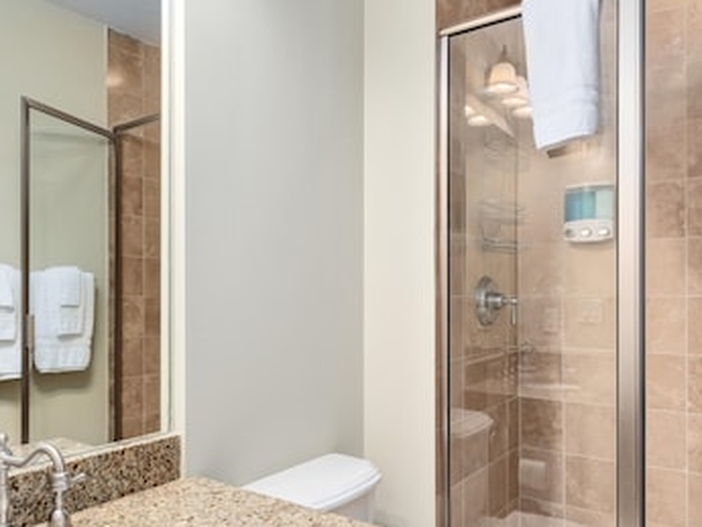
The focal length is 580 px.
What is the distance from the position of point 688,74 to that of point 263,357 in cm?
180

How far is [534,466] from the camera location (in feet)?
7.10

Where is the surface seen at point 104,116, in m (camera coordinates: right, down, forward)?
(-0.53, -0.31, 1.23)

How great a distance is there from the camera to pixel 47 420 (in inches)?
43.2

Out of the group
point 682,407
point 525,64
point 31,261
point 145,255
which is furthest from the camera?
point 682,407

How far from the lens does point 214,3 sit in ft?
4.65

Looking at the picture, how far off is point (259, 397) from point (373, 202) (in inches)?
31.0

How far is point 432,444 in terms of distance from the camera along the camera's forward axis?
1.82 metres

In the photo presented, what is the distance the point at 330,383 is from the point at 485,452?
2.15 feet

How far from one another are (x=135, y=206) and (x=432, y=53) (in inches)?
42.7

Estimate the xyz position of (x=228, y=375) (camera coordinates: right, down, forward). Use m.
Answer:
(-0.31, 0.28, 1.42)

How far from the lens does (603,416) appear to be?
6.09ft

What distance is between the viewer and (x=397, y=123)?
6.37 feet

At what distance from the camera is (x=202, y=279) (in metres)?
1.36

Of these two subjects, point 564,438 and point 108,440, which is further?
point 564,438

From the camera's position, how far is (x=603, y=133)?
173cm

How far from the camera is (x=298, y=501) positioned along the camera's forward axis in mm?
1364

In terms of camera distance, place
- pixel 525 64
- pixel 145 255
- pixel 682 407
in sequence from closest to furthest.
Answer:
pixel 145 255 → pixel 525 64 → pixel 682 407

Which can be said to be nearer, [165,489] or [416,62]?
[165,489]

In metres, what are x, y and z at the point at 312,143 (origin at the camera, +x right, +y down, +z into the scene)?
(-0.12, -0.35, 1.74)

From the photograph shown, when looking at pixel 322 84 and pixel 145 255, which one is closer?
pixel 145 255

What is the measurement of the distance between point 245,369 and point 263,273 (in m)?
0.26

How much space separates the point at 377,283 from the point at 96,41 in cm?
110
